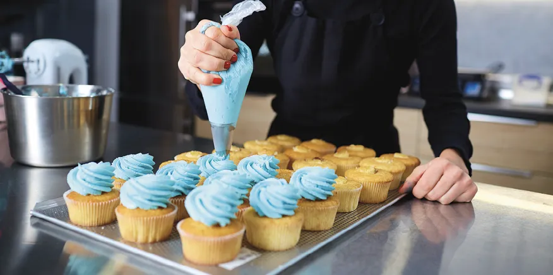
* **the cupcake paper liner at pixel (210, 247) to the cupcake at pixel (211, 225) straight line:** 3.5 centimeters.
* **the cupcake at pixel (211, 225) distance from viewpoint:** 82.6 centimeters.
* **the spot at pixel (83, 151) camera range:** 118.4 centimeters.
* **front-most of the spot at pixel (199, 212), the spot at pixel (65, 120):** The spot at pixel (199, 212).
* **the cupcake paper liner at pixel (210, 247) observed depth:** 79.7 centimeters.
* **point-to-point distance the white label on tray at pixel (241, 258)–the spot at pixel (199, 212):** 6.6 centimeters.
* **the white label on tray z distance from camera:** 82.3 centimeters.
